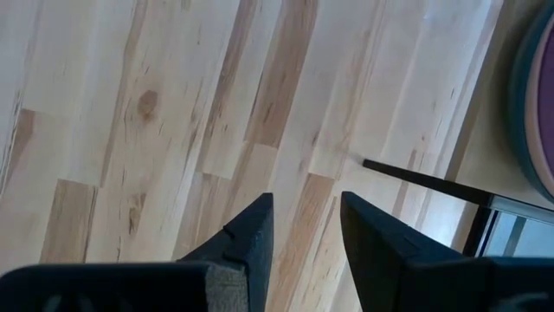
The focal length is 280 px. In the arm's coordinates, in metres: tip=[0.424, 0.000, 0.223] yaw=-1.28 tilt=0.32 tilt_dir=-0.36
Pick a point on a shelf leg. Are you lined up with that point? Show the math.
Shelf leg: pixel (425, 180)
Where the gripper would land: (252, 152)
Error right in the image ~ 0.143 m
Error up in the image ~ -0.017 m
Image right, in the arm's axes = (cos(yaw), sin(yaw)) = (cos(-1.28), sin(-1.28)) = (0.287, -0.958)
Image up, in the arm's axes = (-sin(yaw), cos(yaw)) = (0.958, 0.287)
Move = error right * image right + error up * image up = 0.143 * (0.287, -0.958) + (-0.017) * (0.958, 0.287) = (0.025, -0.142) m
Target = tip + move = (0.424, 0.000) + (0.025, -0.142) = (0.449, -0.142) m
Distance to move = sqrt(0.025**2 + (-0.142)**2) = 0.144 m
Lined up (within 0.02 m)? 0.144 >= 0.02, so no
